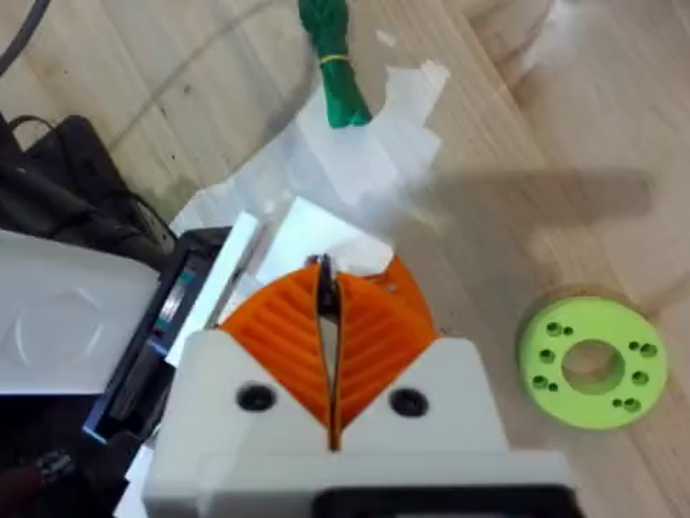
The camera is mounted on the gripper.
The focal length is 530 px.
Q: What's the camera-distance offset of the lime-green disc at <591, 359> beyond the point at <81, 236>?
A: 14 cm.
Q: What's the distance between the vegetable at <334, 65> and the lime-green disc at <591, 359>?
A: 27 cm.
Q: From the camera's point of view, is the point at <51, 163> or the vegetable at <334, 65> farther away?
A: The point at <51, 163>.
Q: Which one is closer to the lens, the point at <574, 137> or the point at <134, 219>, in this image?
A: The point at <574, 137>.
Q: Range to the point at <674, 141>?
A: 35 cm.
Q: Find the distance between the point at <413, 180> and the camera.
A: 38 cm.
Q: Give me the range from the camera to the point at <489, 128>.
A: 37 cm.
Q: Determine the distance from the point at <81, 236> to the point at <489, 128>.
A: 27 cm.
